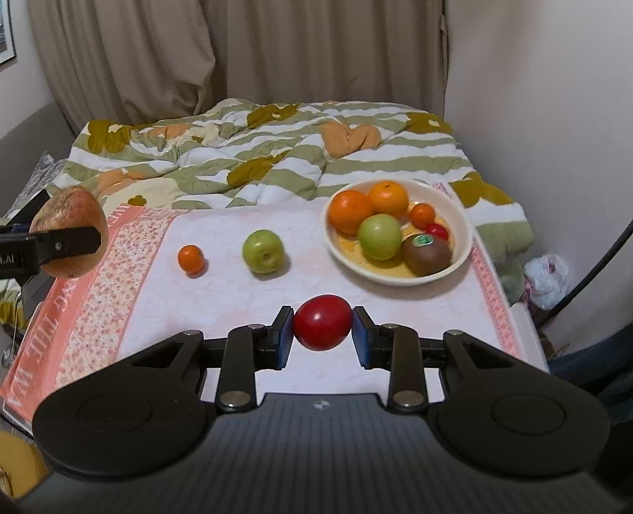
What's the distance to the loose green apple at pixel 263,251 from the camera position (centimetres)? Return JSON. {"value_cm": 34.0}
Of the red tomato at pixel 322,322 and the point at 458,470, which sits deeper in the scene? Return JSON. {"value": "red tomato at pixel 322,322"}
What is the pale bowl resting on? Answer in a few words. A white and red cloth
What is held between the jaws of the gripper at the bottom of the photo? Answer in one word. Tomato
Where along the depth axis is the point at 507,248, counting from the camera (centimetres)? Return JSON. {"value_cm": 53.7}
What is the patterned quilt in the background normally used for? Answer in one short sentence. It is used to keep someone warm in bed.
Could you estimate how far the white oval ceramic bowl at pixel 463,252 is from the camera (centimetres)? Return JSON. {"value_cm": 32.6}
